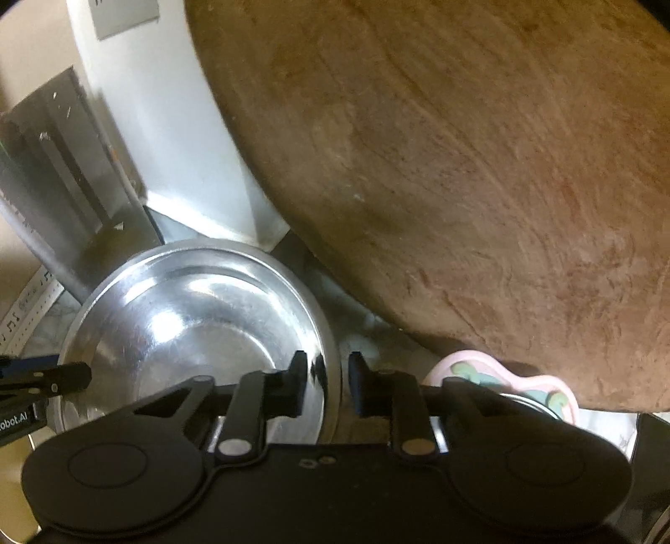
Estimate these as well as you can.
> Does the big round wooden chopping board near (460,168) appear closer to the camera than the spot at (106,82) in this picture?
yes
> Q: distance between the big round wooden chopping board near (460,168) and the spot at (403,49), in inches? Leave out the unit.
1.6
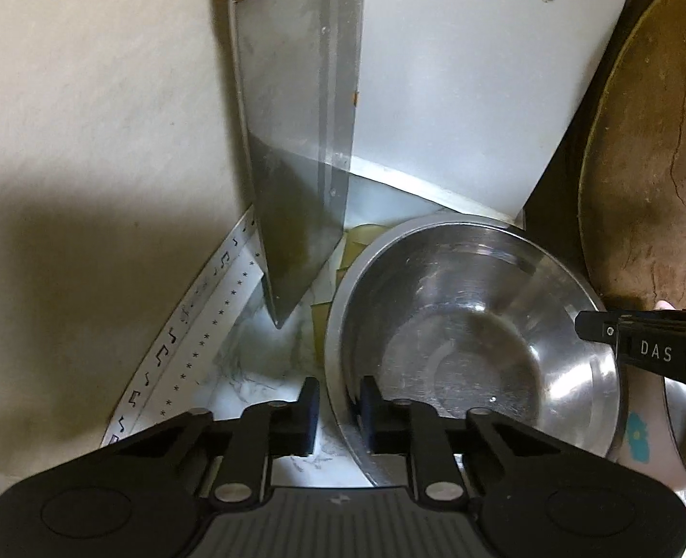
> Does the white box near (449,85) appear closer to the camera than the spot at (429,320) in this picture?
yes
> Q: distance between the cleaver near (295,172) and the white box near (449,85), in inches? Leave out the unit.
3.9
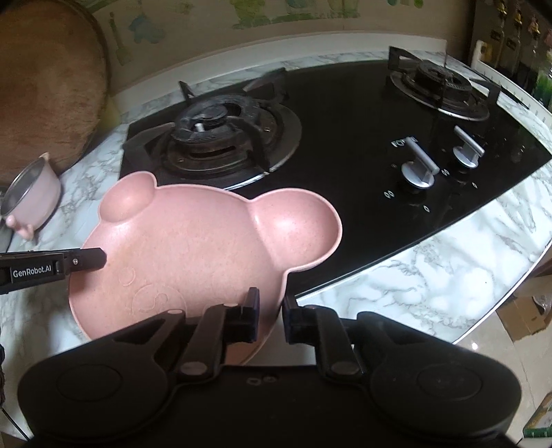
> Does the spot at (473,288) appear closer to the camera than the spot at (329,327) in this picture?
no
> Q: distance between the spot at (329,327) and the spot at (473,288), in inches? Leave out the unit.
7.0
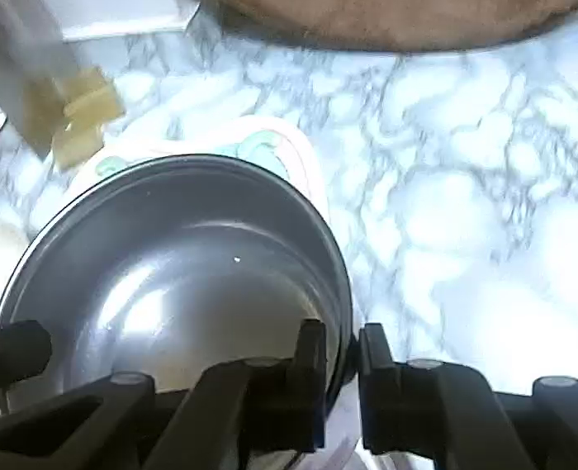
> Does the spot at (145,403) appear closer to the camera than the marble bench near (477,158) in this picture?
yes
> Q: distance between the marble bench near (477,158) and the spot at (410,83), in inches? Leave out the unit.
3.6
